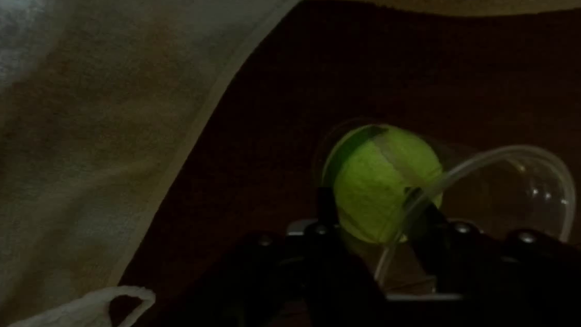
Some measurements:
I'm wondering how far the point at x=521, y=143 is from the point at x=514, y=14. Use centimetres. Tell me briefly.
approx 10.9 cm
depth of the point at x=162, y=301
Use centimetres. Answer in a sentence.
It's roughly 22.4 cm from the lens.
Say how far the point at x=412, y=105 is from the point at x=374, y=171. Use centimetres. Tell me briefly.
About 7.5 cm apart.
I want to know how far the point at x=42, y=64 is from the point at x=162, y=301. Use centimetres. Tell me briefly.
Straight line: 14.7 cm.
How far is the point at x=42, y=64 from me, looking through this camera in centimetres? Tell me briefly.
Depth: 13.3 cm.
